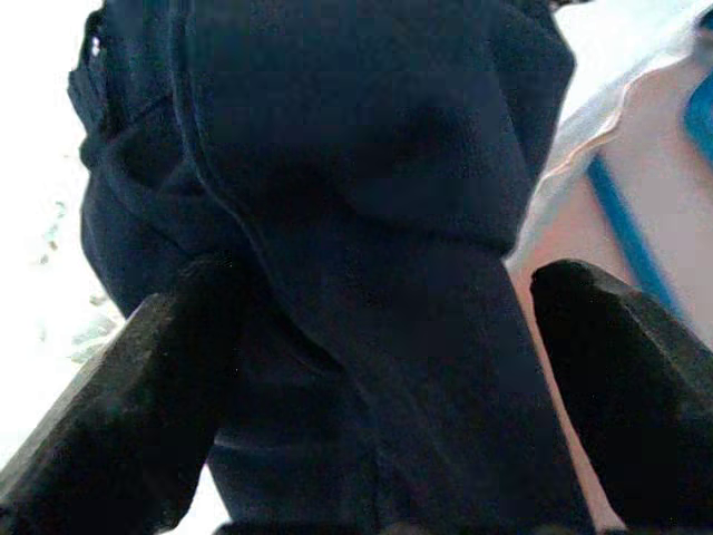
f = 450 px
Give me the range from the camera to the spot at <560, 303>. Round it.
4 inches or so.
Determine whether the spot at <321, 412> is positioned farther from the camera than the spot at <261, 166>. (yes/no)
yes
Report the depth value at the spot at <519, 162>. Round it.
The spot at <519, 162> sits about 3 inches away.
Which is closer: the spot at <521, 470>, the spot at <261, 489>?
The spot at <521, 470>, I think.
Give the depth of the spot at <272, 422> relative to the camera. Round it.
4 inches.
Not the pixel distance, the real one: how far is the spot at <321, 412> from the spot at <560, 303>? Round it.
It comes to 2 inches.
